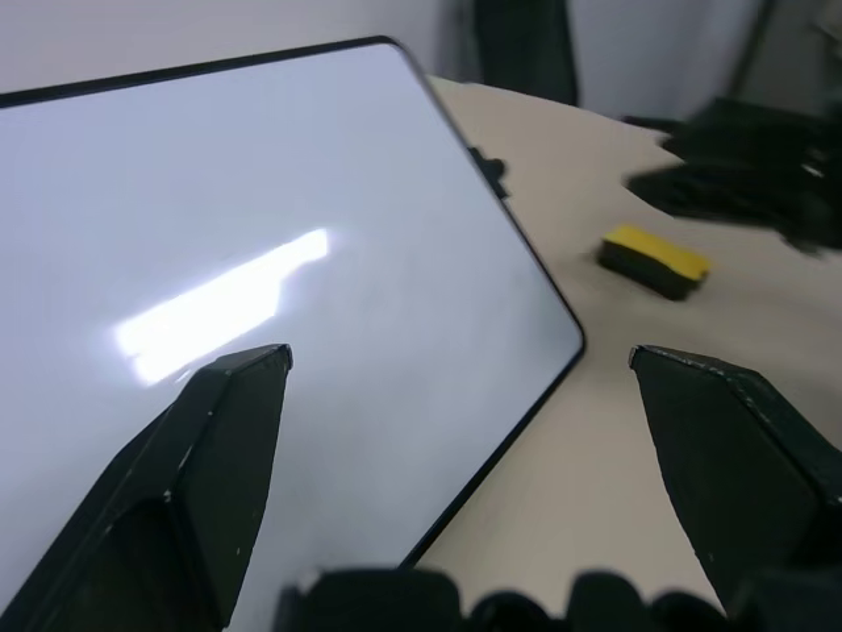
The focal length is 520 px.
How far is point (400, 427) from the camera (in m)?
0.200
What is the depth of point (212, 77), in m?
0.200
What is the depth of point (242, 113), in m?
0.202
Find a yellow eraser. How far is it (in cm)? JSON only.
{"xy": [653, 261], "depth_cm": 34.4}
